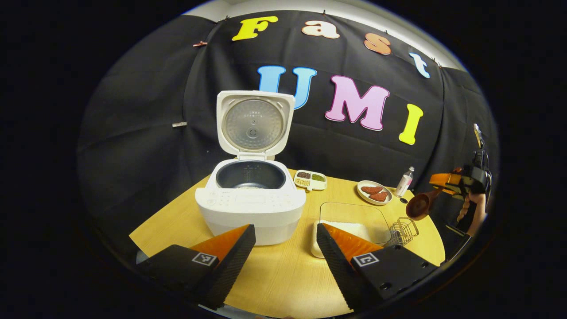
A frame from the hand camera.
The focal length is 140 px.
Where along the depth axis is the rice box at [352, 221], counting from the camera? Answer in metres. Format: JSON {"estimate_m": 0.414}
I'm wondering how far the rice box at [352, 221] is from the snack tray at [311, 179]. Answer in metres. Format: JSON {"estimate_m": 0.293}
Let me know how far beyond the cooker at [250, 202] the snack tray at [311, 179] sits along the viewing direction. Answer in metres. Format: JSON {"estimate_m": 0.404}
Can you tell how far the spot at pixel [338, 155] is from the camera? Answer in metres. Format: JSON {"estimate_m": 0.734}
I need the actual distance from the cooker at [250, 202] to the spot at pixel [374, 225], not the on-screen one. Answer in metres. Format: JSON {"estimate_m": 0.451}
